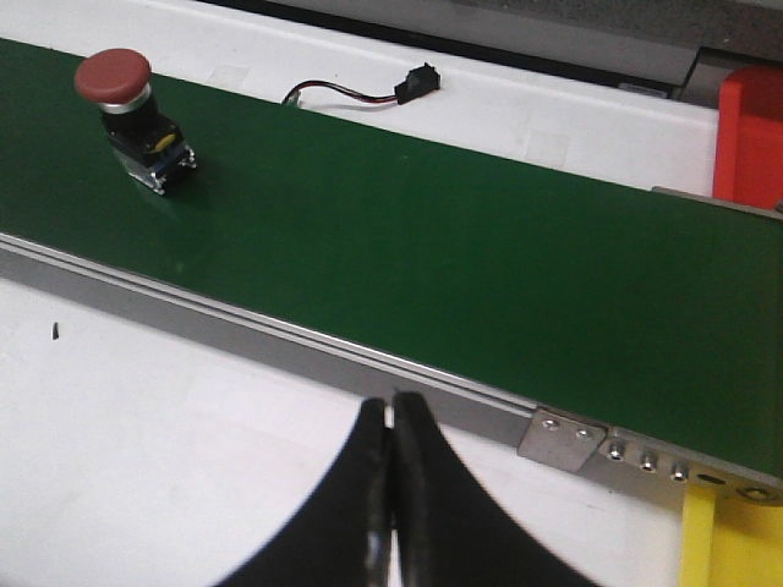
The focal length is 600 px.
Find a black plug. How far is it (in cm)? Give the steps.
Location: (422, 80)
Endpoints: (394, 93), (437, 74)
Size in pixels = √((437 − 394)² + (93 − 74)²) = 47 px
True size ≈ 3.9 cm
Depth = focal length × true size ÷ size in pixels = 600 × 3.9 ÷ 47 = 49.8 cm
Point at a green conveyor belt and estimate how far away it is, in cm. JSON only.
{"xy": [616, 305], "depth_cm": 31.3}
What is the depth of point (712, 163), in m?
0.45
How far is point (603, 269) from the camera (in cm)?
32.5
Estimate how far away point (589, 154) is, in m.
0.46
